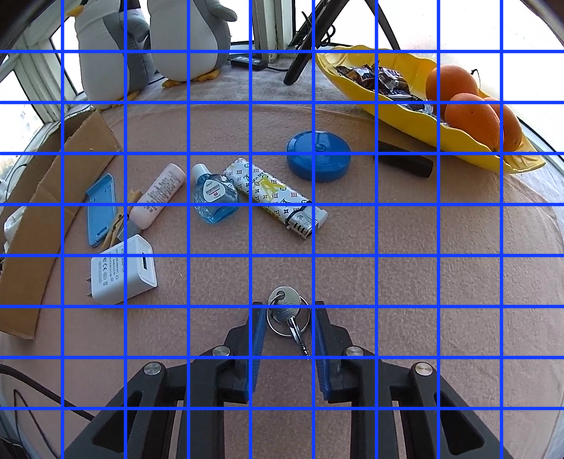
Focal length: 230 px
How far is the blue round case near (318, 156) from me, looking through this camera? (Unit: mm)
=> 163
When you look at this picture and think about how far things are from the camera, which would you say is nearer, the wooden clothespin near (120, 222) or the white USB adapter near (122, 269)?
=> white USB adapter
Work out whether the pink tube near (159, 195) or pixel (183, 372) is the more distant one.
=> pink tube near (159, 195)
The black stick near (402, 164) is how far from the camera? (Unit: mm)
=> 166
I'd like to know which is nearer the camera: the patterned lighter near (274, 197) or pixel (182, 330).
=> pixel (182, 330)
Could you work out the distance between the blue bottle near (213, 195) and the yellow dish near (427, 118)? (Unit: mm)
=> 162
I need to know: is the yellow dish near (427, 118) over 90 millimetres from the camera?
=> Yes
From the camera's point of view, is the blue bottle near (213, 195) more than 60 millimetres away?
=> Yes
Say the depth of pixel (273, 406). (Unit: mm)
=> 98
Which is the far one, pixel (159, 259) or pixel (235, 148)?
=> pixel (235, 148)
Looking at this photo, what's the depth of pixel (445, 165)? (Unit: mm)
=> 175
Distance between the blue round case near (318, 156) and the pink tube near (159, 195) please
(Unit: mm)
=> 121
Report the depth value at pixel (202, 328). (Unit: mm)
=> 121
